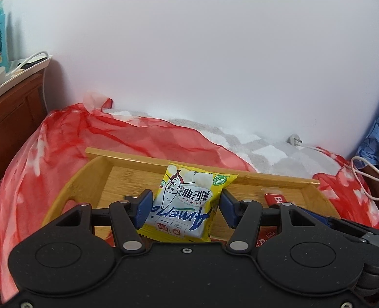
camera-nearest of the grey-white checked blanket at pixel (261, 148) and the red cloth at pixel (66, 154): The red cloth.
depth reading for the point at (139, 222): 3.9 inches.
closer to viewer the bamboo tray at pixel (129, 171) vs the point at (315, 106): The bamboo tray at pixel (129, 171).
